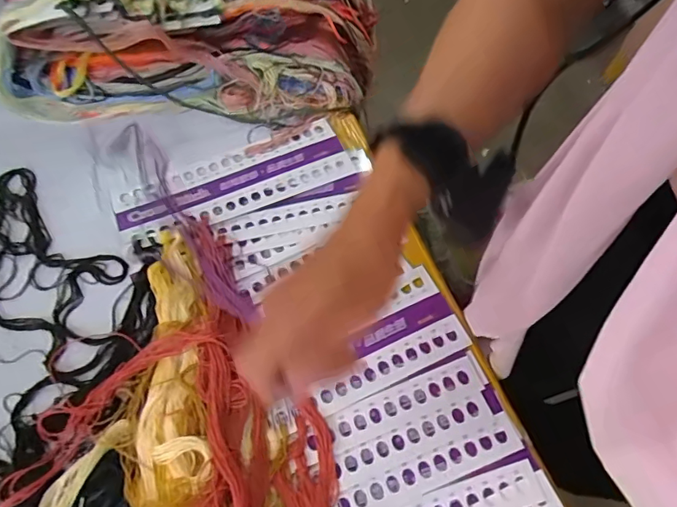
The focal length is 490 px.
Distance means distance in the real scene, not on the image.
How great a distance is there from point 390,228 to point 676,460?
200 millimetres

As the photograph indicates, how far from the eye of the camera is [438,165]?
1.165 feet

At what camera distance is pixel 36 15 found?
480 millimetres

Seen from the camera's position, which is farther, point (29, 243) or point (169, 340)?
point (29, 243)

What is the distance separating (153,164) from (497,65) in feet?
1.173

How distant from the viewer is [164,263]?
1.459 ft

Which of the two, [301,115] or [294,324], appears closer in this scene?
[294,324]

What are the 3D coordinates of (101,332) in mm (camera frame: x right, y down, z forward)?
(-209, 70, 430)

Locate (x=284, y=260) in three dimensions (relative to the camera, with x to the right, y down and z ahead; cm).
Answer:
(-5.1, 0.7, 46.2)

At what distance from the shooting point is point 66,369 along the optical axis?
42.0 cm

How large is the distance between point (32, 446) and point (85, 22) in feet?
1.272

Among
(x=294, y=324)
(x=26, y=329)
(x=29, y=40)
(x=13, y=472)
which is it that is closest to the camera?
(x=294, y=324)

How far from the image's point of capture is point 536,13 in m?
0.309

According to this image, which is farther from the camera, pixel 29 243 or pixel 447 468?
pixel 29 243

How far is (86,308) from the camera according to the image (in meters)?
0.445

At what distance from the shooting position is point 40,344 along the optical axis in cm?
43.3

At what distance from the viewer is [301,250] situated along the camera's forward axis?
1.538 feet

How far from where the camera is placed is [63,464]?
14.92 inches

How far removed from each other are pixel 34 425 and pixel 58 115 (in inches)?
14.08

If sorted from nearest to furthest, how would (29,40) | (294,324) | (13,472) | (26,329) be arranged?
(294,324), (13,472), (26,329), (29,40)

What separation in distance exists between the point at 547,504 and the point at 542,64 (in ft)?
1.045

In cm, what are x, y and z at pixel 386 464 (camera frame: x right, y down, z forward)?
(3.7, 16.5, 38.0)

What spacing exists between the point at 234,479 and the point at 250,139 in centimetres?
34.4
